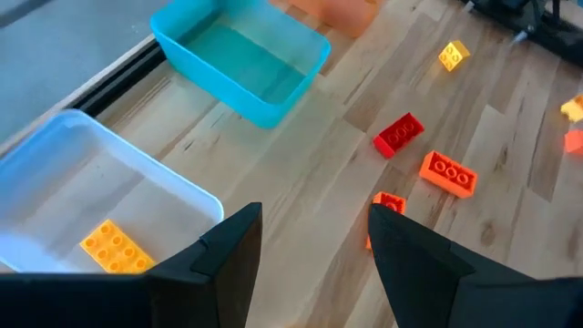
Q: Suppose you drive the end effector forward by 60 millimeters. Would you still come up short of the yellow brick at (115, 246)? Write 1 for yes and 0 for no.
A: 1
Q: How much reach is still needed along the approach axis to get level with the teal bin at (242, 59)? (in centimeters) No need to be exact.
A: 34
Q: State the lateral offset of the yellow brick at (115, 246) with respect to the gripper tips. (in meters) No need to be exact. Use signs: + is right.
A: -0.18
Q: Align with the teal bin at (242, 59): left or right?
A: left
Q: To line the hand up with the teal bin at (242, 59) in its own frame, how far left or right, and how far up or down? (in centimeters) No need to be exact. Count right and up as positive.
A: [-8, 6]
